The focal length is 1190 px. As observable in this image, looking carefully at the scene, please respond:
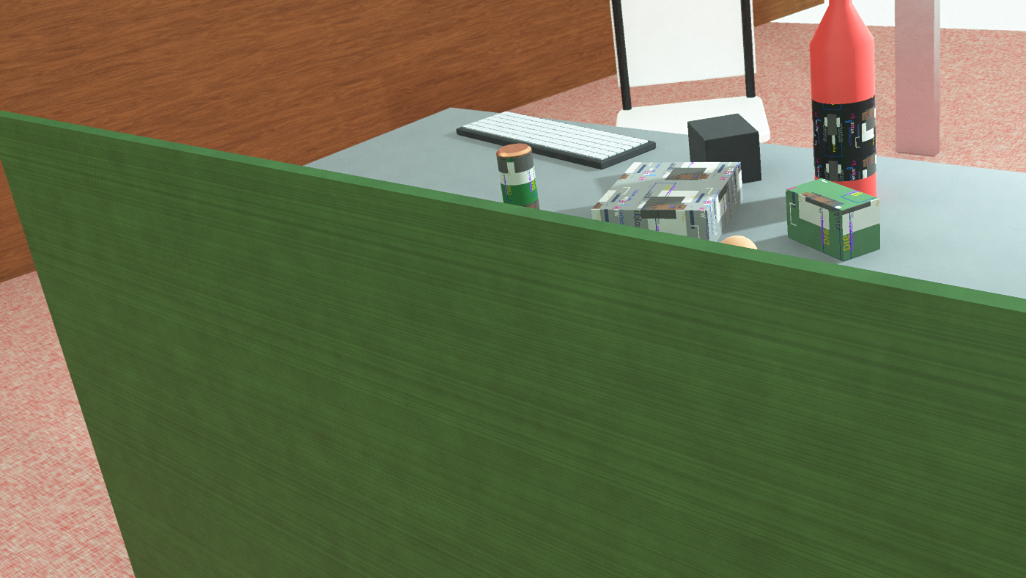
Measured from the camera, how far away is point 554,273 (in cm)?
109.5

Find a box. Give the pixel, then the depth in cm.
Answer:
(675, 198), 167.8 cm

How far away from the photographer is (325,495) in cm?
157.3

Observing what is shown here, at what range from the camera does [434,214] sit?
1183mm

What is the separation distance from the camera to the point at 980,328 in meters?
0.816

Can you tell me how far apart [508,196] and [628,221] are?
0.657 feet

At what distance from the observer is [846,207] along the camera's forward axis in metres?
1.530

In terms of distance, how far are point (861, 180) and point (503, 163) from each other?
51.9 centimetres

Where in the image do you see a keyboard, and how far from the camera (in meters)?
[558,139], 2.183 meters

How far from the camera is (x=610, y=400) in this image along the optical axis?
3.637 ft

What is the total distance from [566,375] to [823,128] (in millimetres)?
749

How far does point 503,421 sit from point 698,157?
81.9cm

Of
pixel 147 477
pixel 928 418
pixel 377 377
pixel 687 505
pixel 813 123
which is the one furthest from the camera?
pixel 147 477

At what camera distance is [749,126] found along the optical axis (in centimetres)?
187.5

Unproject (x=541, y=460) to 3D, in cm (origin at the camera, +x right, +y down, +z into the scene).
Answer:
(3.0, 17.6, 121.6)

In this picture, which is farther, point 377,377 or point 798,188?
point 798,188

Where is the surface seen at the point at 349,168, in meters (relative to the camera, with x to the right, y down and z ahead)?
(-0.312, -0.229, 2.255)

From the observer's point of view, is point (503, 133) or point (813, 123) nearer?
point (813, 123)

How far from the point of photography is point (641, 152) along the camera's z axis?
2082 mm
